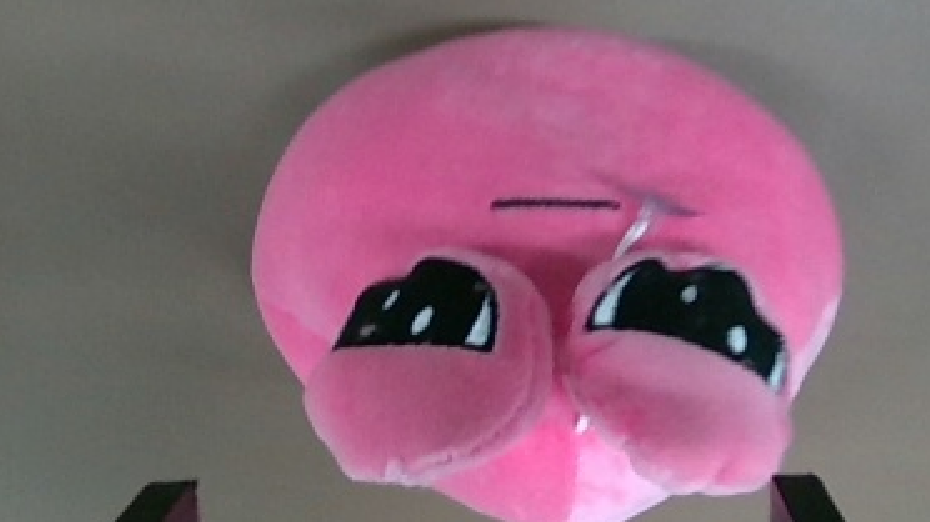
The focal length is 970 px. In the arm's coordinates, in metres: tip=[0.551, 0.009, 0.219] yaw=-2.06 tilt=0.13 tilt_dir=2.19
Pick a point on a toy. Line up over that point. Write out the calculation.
Toy: at (548, 265)
Going straight down, the gripper lands at: (508, 381)
Gap right in the image ~ 0.007 m
Gap up in the image ~ 0.010 m
Image right, in the arm's axes = (cos(yaw), sin(yaw)) = (cos(-2.06), sin(-2.06)) = (-0.470, -0.883)
Image up, in the arm's axes = (-sin(yaw), cos(yaw)) = (0.883, -0.470)
Move = gap right * image right + gap up * image up = 0.007 * (-0.470, -0.883) + 0.010 * (0.883, -0.470) = (0.006, -0.011) m
New position = tip + move = (0.551, 0.009) + (0.006, -0.011) = (0.557, -0.002) m
Length of the move = sqrt(0.006**2 + (-0.011)**2) = 0.013 m
Lined up before moving (within 0.02 m)? 0.013 < 0.02, so yes
